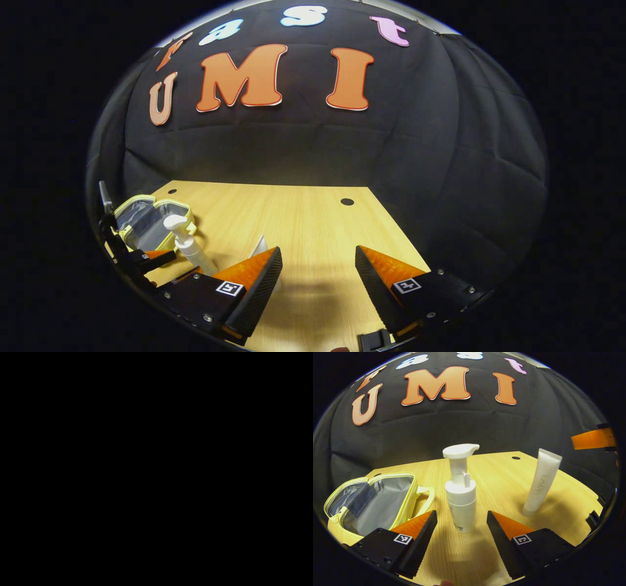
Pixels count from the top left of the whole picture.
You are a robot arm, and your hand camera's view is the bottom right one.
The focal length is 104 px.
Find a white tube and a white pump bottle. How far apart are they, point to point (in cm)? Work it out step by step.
White tube: at (541, 483), depth ≈ 15.6 cm
White pump bottle: at (461, 495), depth ≈ 12.5 cm
Difference in the image plane ≈ 15.1 cm
Depth difference = 15.6 - 12.5 = 3.1 cm
Distance = √(difference in the image plane² + depth difference²) = √(15.1² + 3.1²) = 15.4 cm
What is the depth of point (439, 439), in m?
0.587
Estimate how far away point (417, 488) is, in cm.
28.8
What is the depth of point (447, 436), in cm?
58.4
